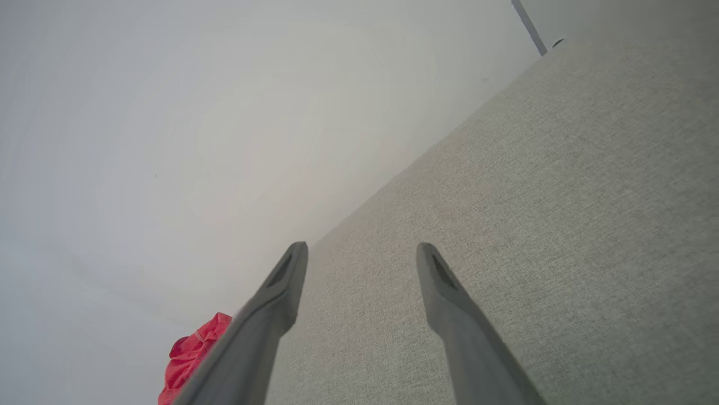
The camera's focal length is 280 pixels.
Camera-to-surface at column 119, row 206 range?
27.4 inches
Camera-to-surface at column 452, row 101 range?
21.4 inches
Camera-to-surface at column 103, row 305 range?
35.0 inches
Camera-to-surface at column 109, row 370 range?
31.7 inches
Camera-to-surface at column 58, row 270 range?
33.0 inches
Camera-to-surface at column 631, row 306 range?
5.1 inches
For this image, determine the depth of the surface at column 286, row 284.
3.4 inches
